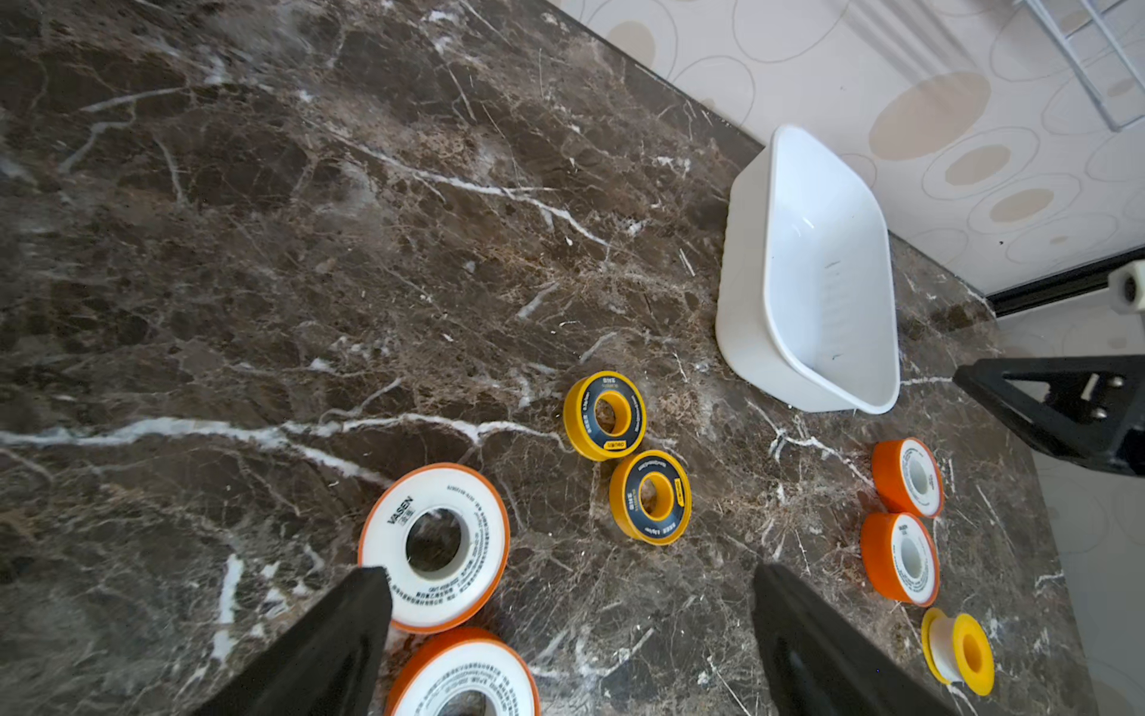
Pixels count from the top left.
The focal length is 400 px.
- Would 'it's to the right of the orange sealing tape spool seen at (896, 545)' be a correct hint for locating the plain yellow plastic tape spool seen at (606, 386) in this photo? Format: JSON
- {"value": "no"}
- Suppose a gust pushed the plain yellow plastic tape spool seen at (606, 386) rightward in the camera's view. Would that bring it nearer to the orange sealing tape spool seen at (896, 545) side to side? Format: JSON
- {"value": "yes"}
- After applying np.flipud to the image, which would appear higher, the orange sealing tape spool seen at (896, 545) or the plain yellow plastic tape spool seen at (606, 386)? Format: JSON
- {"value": "the orange sealing tape spool"}
